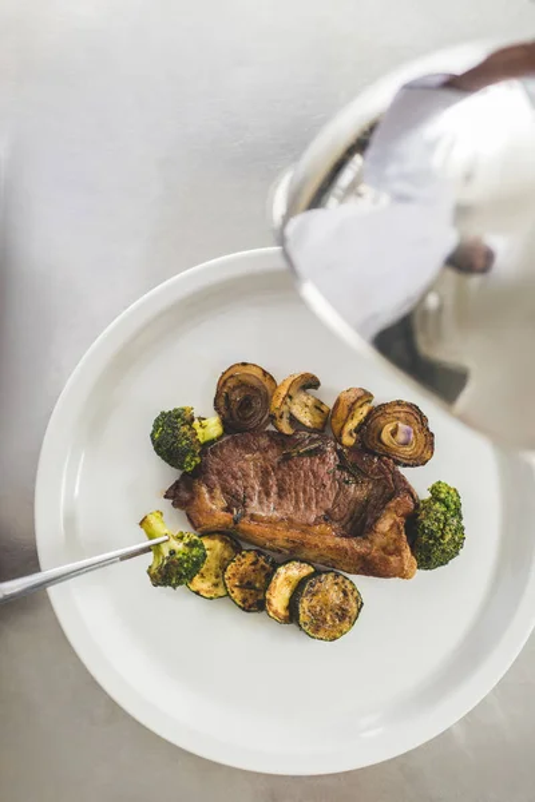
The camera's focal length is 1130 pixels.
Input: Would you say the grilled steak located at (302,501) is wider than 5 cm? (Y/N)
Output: Y.
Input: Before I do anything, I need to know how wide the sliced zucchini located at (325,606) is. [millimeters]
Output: Roughly 40 mm.
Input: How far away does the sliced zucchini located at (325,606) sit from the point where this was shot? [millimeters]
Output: Roughly 638 mm.
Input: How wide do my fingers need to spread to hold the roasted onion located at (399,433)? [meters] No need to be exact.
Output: Roughly 0.04 m.
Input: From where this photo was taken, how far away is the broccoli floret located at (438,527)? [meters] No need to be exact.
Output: Roughly 0.63 m.
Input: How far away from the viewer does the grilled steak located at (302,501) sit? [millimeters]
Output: Roughly 649 mm.
